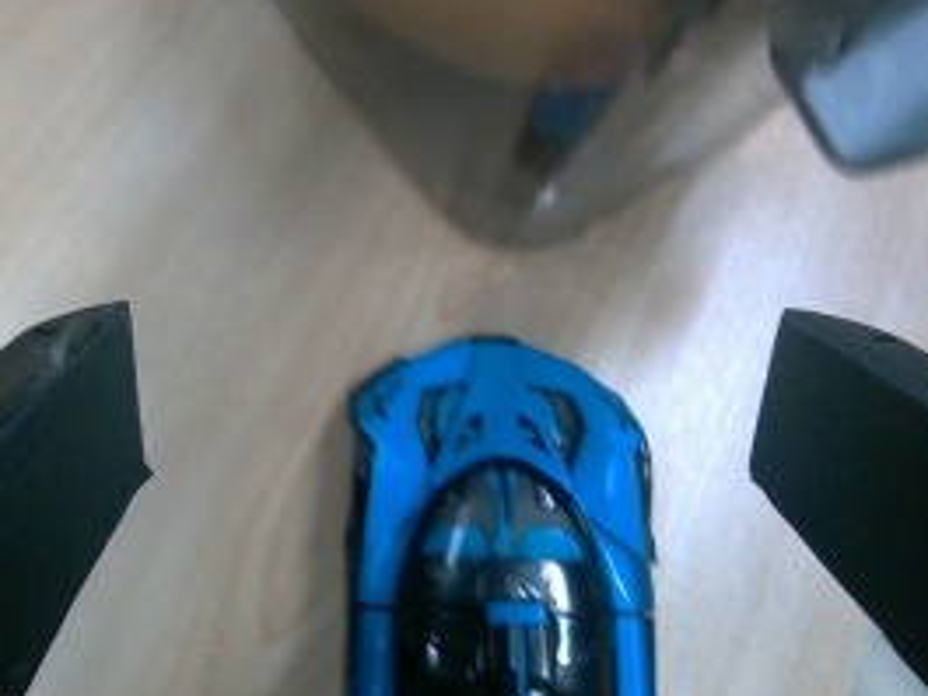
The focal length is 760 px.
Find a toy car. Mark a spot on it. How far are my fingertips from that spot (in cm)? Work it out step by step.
Where the fingertips would meet: pixel (443, 372), depth: about 11.4 cm
Toy car: pixel (499, 533), depth: about 15.9 cm
Forward = object depth - fingertip depth = 15.9 - 11.4 = 4.5 cm
Right of the fingertips: about 1.6 cm
Down from the fingertips: about 3.7 cm
Total distance = sqrt(forward^2 + right^2 + down^2) = sqrt(4.5^2 + 1.6^2 + 3.7^2) = 6.0 cm
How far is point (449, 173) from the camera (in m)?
0.215
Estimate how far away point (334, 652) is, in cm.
17.6
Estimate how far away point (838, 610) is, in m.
0.183
